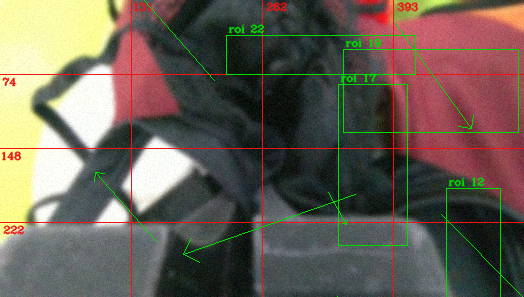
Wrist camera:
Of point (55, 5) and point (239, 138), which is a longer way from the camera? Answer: point (55, 5)
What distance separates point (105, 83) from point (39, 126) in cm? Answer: 4.7 cm
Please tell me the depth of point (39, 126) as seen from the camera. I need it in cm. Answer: 17.6 cm
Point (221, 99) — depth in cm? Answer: 10.7 cm
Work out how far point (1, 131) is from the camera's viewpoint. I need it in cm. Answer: 16.3 cm
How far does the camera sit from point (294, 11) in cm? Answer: 9.9 cm
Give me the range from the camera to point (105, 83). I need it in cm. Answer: 17.7 cm
